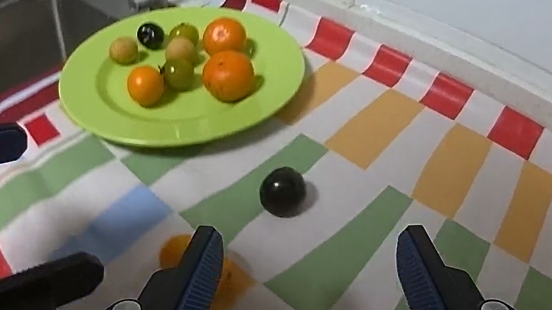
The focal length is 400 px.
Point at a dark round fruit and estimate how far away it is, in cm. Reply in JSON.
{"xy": [284, 189], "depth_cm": 23.1}
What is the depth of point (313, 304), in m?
0.198
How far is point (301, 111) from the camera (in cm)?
32.2
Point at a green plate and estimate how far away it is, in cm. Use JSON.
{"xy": [92, 84], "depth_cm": 30.2}
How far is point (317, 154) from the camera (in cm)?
28.7
